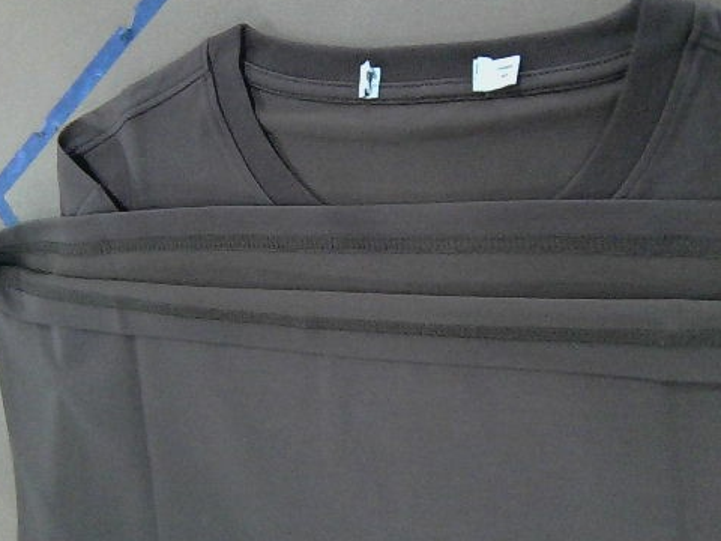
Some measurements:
Of the two, the surface at [215, 5] and the surface at [624, 66], the one nearest the camera is the surface at [624, 66].
The depth of the surface at [196, 101] is thirty-three centimetres.
By my estimate, the surface at [385, 406] is thirty-two centimetres from the camera.
From the viewpoint of this photo, the surface at [385, 20] is twenty-nine centimetres away.
Looking through the camera, the surface at [317, 347] is about thirty-three centimetres away.
In the real scene, the surface at [624, 66] and the surface at [215, 5] are separated by eighteen centimetres, point to point.
Relative to the camera, the surface at [491, 302] sits at a depth of thirty centimetres.
The 3D distance between the surface at [491, 302] and the surface at [385, 406] comes to seven centimetres.
